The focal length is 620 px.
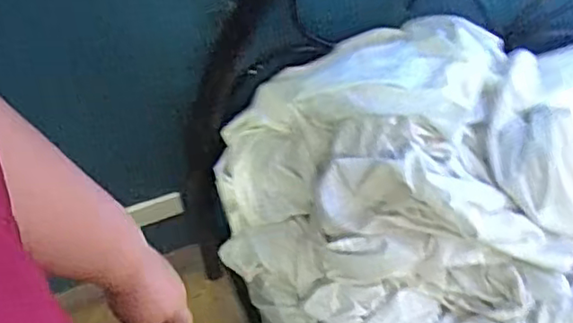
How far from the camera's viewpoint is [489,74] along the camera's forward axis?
3.395ft

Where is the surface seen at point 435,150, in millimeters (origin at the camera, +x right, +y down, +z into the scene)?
(236, -16, 966)

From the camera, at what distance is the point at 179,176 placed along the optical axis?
1307 mm

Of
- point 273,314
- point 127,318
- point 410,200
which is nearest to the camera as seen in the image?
point 127,318

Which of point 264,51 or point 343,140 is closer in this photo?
point 343,140

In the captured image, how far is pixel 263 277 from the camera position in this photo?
1.045 m

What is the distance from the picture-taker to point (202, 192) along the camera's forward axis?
4.380ft

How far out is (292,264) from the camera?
1.018 m

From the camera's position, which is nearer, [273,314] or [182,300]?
[182,300]

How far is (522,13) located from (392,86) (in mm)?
483

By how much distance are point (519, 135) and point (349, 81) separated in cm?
29.8

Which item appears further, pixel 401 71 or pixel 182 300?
pixel 401 71

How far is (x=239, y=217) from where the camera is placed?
1.069 meters

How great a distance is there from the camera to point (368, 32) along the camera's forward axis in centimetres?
113.1

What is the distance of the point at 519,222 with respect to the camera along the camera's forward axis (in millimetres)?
958

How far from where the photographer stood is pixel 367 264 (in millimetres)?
939

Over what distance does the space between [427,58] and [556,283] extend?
419 mm

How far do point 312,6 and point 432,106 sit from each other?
0.259 metres

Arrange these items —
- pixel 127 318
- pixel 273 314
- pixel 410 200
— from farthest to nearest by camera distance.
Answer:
pixel 273 314, pixel 410 200, pixel 127 318

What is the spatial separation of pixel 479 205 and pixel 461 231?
49 mm

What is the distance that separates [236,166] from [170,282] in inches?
18.10

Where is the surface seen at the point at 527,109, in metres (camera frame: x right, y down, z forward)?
(0.412, -0.088, 1.042)

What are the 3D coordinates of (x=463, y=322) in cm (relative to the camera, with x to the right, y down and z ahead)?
(28.3, 25.7, 94.2)
